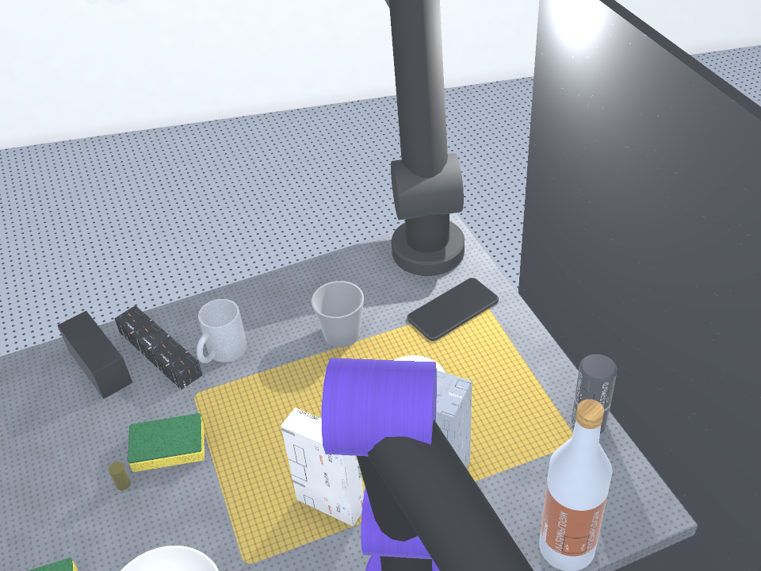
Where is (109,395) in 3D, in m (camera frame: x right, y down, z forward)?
(-0.444, 0.180, 1.469)

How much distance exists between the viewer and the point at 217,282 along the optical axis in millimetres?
2991

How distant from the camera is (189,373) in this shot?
146.5cm

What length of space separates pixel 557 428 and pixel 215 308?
594 mm

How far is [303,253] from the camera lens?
307.4 cm

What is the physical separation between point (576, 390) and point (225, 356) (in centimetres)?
57.8

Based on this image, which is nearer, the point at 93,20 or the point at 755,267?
the point at 755,267

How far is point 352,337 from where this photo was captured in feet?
4.942

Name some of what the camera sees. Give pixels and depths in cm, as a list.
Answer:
- mug (223, 337): 146.8 cm
- phone (452, 308): 155.8 cm

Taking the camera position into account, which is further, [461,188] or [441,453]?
[461,188]

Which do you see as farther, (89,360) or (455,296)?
(455,296)

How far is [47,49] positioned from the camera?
3376 millimetres

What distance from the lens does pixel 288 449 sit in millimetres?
1217

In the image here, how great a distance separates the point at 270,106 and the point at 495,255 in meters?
1.258

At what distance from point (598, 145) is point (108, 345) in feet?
2.867

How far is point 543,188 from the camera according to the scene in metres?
1.736

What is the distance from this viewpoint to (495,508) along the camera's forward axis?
4.198 ft

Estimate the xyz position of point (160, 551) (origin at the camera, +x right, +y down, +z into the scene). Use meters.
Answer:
(-0.294, 0.356, 1.198)
